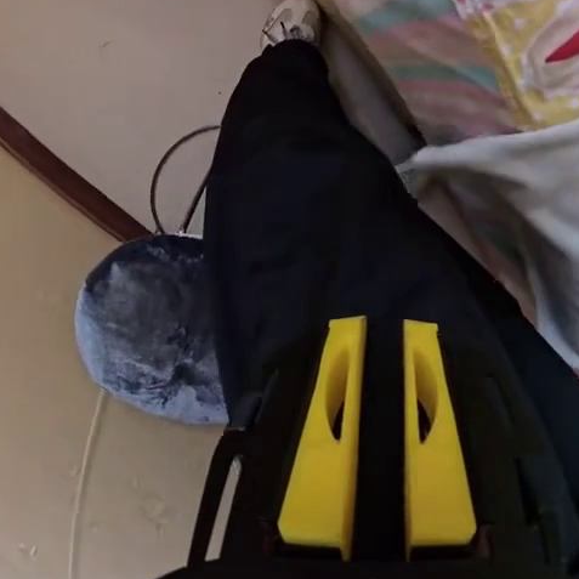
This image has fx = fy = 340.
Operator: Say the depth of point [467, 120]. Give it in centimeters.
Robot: 28.2 cm
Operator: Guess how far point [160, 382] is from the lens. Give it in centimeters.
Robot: 46.6 cm
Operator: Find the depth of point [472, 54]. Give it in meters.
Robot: 0.194 m
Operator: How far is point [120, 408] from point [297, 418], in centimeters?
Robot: 56.0 cm
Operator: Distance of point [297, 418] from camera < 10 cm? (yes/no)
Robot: yes
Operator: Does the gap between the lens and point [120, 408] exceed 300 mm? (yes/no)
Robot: yes
